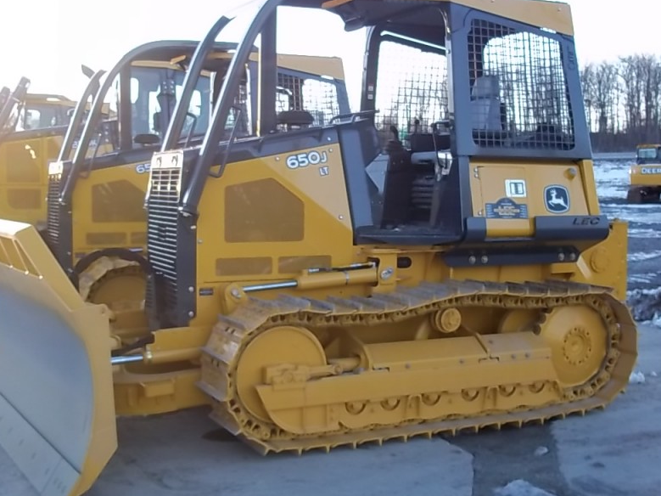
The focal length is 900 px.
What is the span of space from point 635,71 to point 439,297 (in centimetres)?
7343

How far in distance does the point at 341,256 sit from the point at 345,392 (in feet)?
3.28

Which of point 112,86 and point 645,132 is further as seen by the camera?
point 645,132

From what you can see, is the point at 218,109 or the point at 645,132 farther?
the point at 645,132

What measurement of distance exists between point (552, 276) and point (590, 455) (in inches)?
67.2

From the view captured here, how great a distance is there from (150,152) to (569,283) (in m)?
4.47

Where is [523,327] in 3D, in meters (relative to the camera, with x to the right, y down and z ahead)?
(1.42, 0.59, 6.65)

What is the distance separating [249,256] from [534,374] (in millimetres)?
2159

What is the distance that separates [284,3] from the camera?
6.56 m

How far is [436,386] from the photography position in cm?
594

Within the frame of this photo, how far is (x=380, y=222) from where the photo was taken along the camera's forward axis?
6369 mm

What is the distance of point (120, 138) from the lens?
9.48 metres

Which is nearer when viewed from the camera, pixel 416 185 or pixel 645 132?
pixel 416 185

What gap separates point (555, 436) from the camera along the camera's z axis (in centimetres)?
608

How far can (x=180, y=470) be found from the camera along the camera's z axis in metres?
5.44

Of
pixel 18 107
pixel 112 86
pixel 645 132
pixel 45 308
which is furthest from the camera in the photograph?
pixel 645 132

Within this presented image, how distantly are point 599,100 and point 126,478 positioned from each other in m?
72.9

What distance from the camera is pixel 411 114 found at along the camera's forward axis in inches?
285

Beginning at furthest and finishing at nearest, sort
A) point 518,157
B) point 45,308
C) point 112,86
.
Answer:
point 112,86
point 518,157
point 45,308

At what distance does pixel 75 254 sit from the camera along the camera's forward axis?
881 centimetres

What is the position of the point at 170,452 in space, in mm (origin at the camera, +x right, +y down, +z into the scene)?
(-1024, 1303, 5796)

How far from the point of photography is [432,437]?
19.7ft

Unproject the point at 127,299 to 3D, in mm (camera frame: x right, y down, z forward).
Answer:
(-1853, 469, 8301)
